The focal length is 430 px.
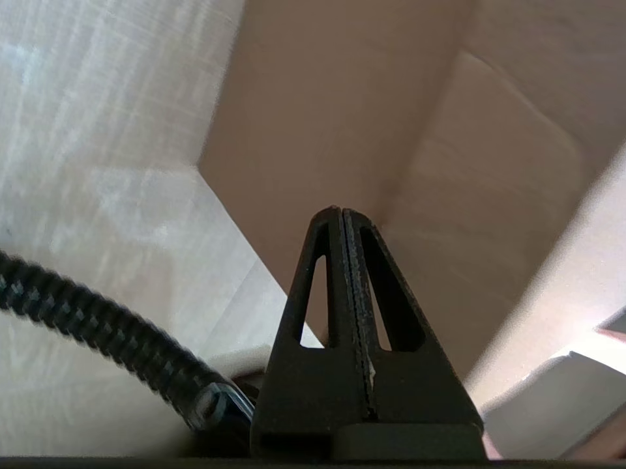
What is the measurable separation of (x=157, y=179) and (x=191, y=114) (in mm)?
38

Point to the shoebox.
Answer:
(409, 129)

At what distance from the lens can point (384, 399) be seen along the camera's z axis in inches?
2.85

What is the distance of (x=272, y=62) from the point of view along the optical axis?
0.175 m

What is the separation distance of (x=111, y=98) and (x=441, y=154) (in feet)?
0.454

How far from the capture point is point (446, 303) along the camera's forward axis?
0.121 meters

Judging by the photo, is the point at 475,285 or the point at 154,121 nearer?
the point at 475,285

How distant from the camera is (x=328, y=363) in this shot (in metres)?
0.079

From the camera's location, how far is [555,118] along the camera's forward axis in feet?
0.327

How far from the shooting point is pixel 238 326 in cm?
35.7

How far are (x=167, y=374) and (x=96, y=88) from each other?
0.119 meters

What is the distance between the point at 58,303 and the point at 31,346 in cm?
10.2

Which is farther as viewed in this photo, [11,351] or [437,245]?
[11,351]

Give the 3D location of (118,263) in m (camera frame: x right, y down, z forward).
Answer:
(-0.110, 0.016, 0.236)

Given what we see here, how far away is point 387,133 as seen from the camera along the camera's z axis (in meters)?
0.133

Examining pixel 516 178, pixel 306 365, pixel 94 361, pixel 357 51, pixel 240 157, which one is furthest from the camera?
pixel 94 361

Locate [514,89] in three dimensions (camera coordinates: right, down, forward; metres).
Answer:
(0.049, -0.036, 0.105)

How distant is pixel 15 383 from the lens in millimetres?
245
